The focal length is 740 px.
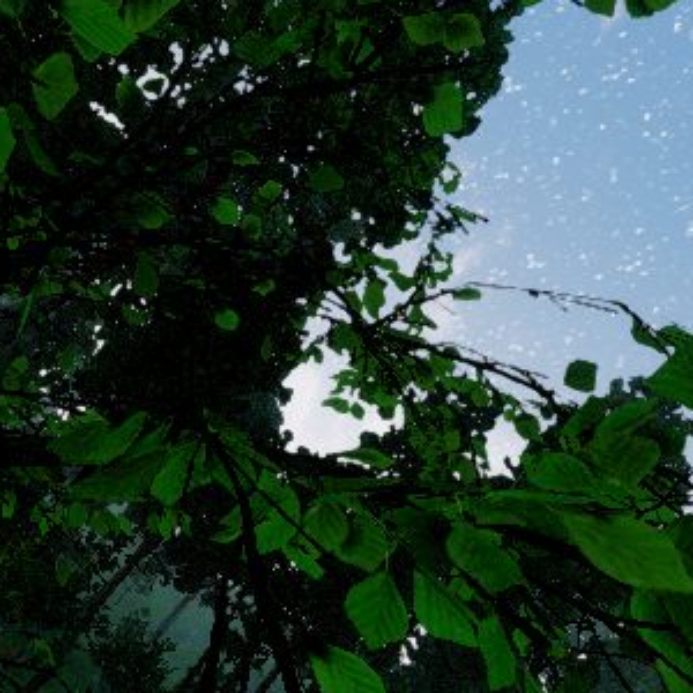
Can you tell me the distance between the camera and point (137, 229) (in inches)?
223

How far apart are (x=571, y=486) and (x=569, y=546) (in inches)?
22.7

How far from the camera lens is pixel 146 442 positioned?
9.34ft

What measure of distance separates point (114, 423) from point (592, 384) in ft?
107

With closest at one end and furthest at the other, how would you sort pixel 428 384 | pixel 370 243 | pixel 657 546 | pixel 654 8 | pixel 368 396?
pixel 657 546, pixel 654 8, pixel 428 384, pixel 368 396, pixel 370 243

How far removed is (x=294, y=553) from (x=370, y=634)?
63.1 inches

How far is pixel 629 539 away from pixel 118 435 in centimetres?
207

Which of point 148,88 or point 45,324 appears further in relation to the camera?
point 45,324

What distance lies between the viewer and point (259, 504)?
239cm

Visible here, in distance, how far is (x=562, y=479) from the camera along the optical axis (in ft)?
12.4

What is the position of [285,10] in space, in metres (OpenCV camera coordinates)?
(-0.36, -1.90, 4.13)

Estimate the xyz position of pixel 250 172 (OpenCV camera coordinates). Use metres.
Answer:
(-6.75, -11.93, 49.74)

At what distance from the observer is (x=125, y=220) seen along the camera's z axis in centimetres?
520

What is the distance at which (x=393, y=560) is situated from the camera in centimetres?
5348

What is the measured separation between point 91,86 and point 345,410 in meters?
36.0

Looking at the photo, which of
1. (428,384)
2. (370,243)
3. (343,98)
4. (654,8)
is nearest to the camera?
(654,8)

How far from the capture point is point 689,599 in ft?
12.0

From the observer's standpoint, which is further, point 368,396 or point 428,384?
point 368,396

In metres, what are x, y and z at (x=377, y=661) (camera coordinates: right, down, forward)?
(1.66, 22.12, 54.35)

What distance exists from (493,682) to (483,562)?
0.63 metres

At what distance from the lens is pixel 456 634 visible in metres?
1.98

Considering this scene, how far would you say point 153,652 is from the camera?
47009 mm

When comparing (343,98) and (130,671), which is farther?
(130,671)
